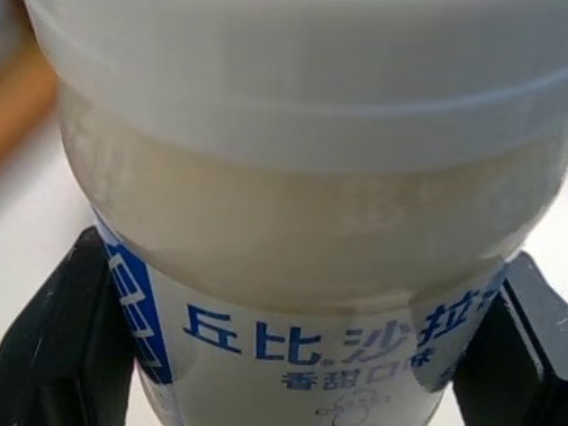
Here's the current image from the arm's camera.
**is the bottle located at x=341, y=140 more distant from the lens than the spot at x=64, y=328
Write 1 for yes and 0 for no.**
0

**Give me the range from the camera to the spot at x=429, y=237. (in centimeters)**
5.9cm

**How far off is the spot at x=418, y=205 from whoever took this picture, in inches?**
2.3in

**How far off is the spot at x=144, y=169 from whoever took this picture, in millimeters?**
58mm

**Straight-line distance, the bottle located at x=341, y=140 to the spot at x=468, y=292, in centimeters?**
2.5cm

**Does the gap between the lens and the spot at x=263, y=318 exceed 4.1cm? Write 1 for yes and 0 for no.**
1

